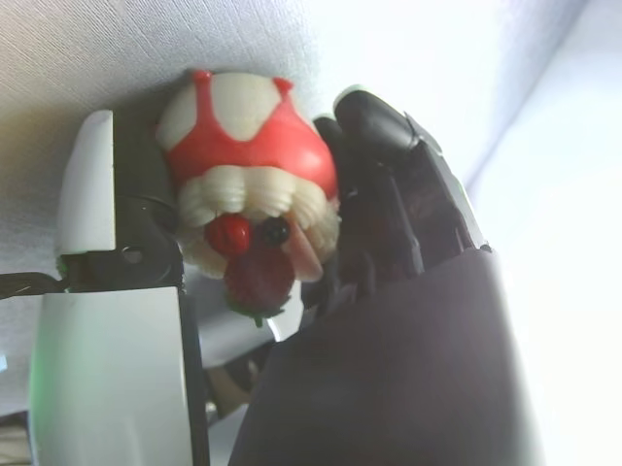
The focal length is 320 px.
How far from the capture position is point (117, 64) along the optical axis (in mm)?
88

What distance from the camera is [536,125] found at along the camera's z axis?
255 mm

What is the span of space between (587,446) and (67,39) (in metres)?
0.67

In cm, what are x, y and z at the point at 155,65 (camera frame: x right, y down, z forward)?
(-5.2, -5.4, 9.4)

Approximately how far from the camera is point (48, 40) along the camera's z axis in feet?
0.25

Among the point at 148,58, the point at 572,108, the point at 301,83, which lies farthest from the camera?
the point at 572,108

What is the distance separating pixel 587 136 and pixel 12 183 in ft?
1.02

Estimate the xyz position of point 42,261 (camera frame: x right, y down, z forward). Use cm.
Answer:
(-13.4, 0.6, 14.5)

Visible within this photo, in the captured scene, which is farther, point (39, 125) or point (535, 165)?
point (535, 165)

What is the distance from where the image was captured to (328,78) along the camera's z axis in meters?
0.13

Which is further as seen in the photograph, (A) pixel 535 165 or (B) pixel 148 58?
(A) pixel 535 165

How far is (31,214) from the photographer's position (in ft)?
0.39

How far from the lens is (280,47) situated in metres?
0.11

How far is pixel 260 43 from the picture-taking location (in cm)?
10.5

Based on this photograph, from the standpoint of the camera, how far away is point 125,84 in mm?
94

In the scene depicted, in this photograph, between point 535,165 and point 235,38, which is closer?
point 235,38

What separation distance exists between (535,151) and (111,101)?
0.30 meters

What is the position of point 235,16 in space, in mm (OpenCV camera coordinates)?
(-28, -68, 93)

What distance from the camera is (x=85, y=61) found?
0.274ft

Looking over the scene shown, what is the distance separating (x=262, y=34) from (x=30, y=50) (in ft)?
0.20

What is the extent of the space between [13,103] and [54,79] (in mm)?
13

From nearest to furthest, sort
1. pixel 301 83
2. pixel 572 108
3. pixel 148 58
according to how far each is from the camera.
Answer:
1. pixel 148 58
2. pixel 301 83
3. pixel 572 108

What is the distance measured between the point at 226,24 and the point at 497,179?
1.057 feet
